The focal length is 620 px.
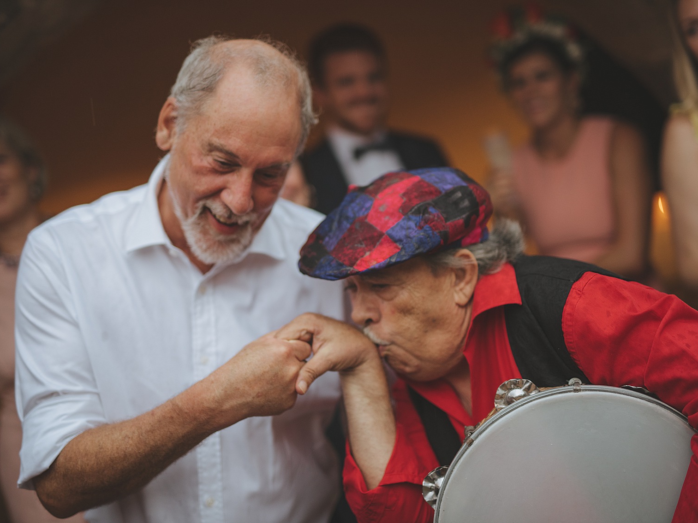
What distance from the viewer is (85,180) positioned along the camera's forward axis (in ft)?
17.8

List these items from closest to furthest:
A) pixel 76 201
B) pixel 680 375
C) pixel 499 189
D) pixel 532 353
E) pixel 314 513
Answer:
pixel 680 375, pixel 532 353, pixel 314 513, pixel 499 189, pixel 76 201

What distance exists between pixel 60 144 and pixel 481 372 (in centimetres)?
474

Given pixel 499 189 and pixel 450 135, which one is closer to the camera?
pixel 499 189

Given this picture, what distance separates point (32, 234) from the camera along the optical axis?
230 cm

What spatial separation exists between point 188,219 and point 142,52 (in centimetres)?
397

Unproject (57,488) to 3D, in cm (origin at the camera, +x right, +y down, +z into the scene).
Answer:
(-93, 72, 200)

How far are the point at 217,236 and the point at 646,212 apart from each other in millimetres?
2659

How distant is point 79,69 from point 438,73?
10.9ft

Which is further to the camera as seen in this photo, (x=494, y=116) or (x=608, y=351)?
(x=494, y=116)

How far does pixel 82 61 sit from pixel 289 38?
72.7 inches

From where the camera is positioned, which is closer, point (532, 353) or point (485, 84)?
point (532, 353)

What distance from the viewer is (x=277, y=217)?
2.71 m

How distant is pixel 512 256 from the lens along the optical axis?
2.16 m

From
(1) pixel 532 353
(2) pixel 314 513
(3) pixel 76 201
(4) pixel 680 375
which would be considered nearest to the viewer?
(4) pixel 680 375

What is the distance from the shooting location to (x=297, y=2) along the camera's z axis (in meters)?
5.85

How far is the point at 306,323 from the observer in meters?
2.07

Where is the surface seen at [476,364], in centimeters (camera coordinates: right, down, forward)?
(42, 34, 204)

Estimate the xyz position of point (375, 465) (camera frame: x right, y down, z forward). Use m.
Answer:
(0.09, 0.66, 2.02)

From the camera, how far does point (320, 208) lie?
13.0 feet

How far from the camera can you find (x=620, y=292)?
1753 millimetres

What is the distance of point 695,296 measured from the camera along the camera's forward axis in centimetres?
393

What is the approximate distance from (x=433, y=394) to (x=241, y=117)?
1.16 m
